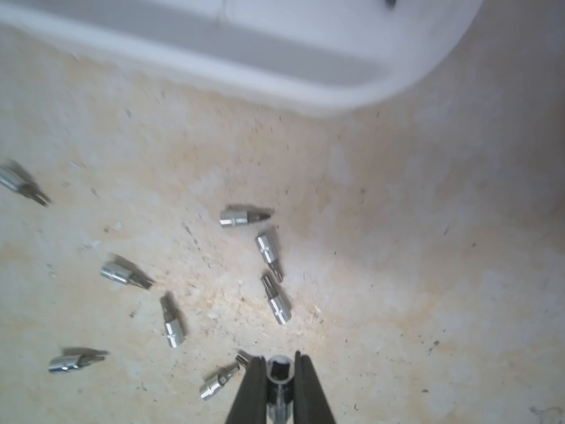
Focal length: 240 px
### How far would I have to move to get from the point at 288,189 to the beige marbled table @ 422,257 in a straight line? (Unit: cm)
9.8

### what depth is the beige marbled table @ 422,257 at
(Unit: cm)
15.7

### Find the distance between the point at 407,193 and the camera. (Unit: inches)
6.0

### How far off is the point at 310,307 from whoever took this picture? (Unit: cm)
16.5

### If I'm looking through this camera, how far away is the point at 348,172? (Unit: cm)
15.3

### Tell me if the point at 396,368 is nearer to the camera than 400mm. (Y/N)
Y

